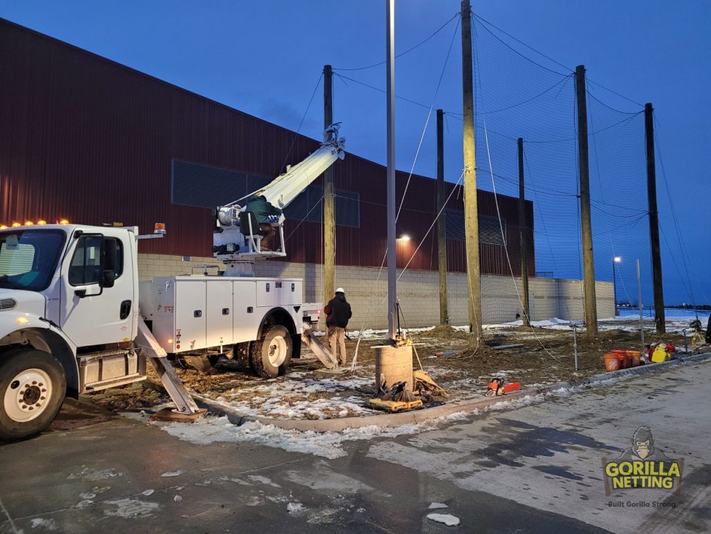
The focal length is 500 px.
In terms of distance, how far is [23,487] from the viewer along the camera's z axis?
15.6 feet

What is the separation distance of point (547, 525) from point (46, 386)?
5.95 m

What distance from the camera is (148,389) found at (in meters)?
9.59

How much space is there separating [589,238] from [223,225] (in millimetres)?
14182

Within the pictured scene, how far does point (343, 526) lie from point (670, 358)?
43.0 feet

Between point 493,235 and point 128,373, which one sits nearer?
point 128,373

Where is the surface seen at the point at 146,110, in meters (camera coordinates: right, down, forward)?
(-7.42, -5.55, 17.73)

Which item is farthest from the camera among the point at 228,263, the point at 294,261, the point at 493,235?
the point at 493,235

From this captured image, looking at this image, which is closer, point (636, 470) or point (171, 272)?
point (636, 470)

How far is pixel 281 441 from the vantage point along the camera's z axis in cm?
634

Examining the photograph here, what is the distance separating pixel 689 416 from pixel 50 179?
682 inches

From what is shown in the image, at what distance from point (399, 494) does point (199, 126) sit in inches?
693

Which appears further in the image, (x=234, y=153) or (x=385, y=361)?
(x=234, y=153)

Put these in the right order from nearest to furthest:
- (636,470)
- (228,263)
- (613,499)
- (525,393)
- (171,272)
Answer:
(613,499) < (636,470) < (525,393) < (228,263) < (171,272)

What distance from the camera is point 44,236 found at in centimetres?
711

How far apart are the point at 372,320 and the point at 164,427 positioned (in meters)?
18.3

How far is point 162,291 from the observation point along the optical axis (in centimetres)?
866

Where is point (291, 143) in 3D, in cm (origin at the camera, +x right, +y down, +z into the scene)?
(-283, -548, 2225)

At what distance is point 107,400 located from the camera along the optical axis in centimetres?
877

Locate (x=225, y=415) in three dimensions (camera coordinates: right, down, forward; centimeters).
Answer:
(-196, 223, 753)

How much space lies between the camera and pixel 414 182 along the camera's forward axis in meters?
29.3

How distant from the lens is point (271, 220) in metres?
11.7

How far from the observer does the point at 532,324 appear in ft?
109
